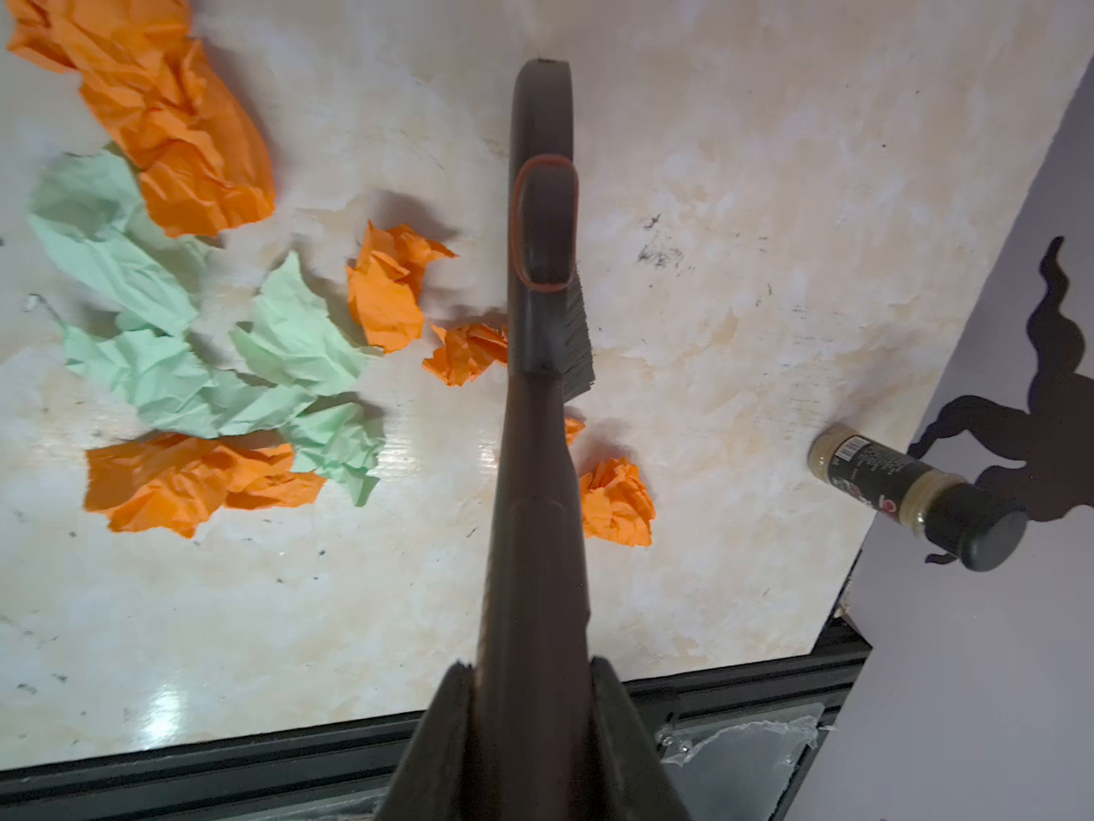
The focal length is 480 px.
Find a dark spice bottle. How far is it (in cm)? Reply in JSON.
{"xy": [962, 516], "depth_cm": 25.7}
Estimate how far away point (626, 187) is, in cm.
23.5
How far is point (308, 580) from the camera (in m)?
0.263
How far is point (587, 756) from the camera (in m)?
0.071
